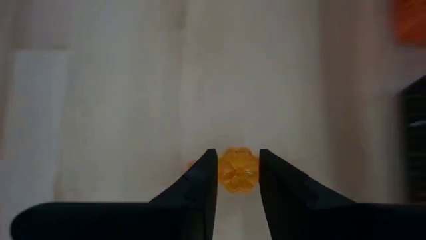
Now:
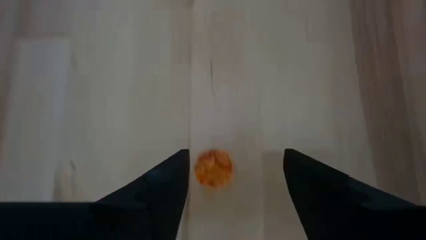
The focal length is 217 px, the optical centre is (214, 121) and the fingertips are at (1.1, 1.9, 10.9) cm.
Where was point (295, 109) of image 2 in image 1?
[272, 112]
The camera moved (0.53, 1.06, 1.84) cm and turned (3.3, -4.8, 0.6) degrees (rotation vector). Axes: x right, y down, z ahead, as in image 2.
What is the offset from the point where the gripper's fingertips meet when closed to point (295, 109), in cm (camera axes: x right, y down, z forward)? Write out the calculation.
Match in image 1: (272, 112)
Lens distortion: small
With the camera's turn undone = (272, 112) rotated by (-3.3, 4.8, -0.6) degrees = (292, 124)
Parallax in y = 124 - 109 = 15 px
Pixels from centre = 124 - 121 = 3 px
Depth = (focal length × move down - pixels from centre × move ahead) / parallax = (217 × 1.06 - 3 × 1.84) / 15 = (230.02 - 5.52) / 15 = 224.5 / 15 = 15.0 cm
Right of the camera = (x - centre x) × depth / focal length = (295 - 214) × 15.0 / 217 = 5.6 cm
Down from the camera = (y - centre y) × depth / focal length = (109 - 121) × 15.0 / 217 = -0.8 cm
From the fingertips = (right, down, depth) - fingertips = (5.6, -0.8, 15.0) - (1.1, 1.9, 10.9) = (4.5, -2.7, 4.1) cm
Between the fingers? no
